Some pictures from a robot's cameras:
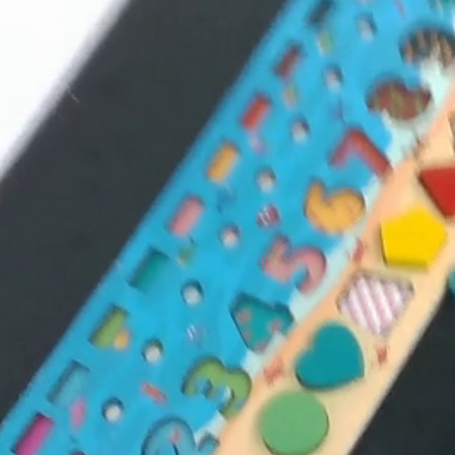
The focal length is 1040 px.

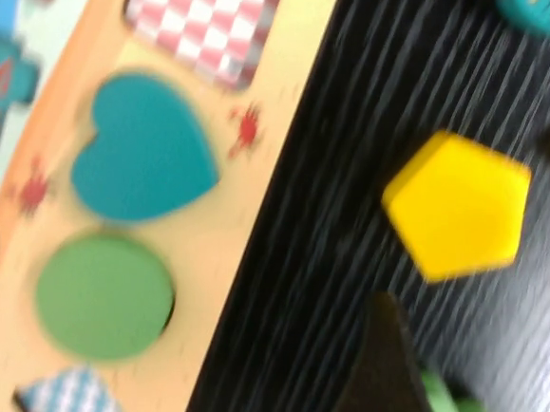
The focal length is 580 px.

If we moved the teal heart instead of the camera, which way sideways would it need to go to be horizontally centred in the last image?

right

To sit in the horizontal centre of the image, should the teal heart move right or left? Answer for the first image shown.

left

